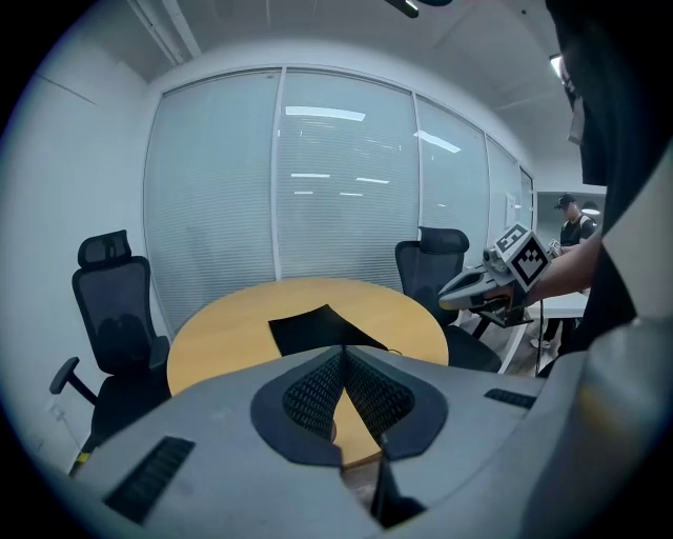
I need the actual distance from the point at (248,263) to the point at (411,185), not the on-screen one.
Estimated: 52.3in.

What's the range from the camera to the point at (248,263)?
The depth is 38.6in.

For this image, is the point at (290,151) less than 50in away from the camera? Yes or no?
yes

